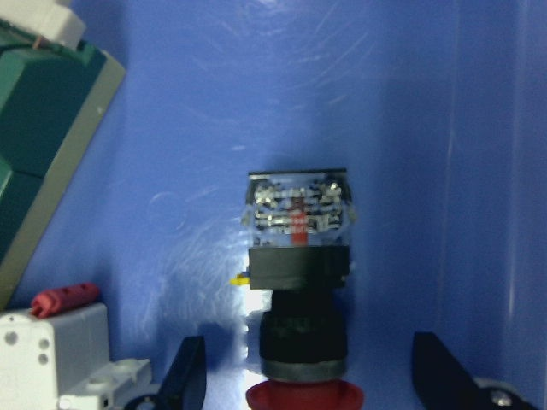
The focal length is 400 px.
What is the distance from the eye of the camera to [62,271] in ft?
0.521

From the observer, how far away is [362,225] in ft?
0.502

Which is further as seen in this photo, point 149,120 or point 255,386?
point 149,120

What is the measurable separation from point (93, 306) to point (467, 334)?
13.9 cm

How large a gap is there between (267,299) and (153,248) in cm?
4.9

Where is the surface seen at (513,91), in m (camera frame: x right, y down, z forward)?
(0.087, -0.042, 0.145)

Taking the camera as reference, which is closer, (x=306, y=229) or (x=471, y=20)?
(x=306, y=229)

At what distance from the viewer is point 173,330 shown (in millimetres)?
154

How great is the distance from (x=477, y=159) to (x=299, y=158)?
0.066 meters

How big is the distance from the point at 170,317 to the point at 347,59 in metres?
0.124

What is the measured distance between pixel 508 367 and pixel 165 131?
0.159 meters

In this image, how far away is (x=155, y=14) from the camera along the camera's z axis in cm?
16.5

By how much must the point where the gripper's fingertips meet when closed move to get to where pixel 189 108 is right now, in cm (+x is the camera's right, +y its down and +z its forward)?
(-4.8, -9.7, 0.1)

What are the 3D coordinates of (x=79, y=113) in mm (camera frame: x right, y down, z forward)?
(-74, -35, 150)

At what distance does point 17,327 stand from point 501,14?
19.8 cm

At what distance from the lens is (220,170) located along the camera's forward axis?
0.519 ft

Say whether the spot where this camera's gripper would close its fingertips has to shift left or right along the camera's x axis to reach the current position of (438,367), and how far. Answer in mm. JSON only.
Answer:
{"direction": "right", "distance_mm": 42}

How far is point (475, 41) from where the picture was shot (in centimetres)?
15.0

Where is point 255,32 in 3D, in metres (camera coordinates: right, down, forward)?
(-0.008, -0.071, 0.161)

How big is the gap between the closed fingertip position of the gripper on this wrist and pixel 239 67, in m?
0.117

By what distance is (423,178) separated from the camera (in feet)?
0.498

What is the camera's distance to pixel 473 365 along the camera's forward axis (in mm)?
146

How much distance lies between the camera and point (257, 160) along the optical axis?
0.158 m
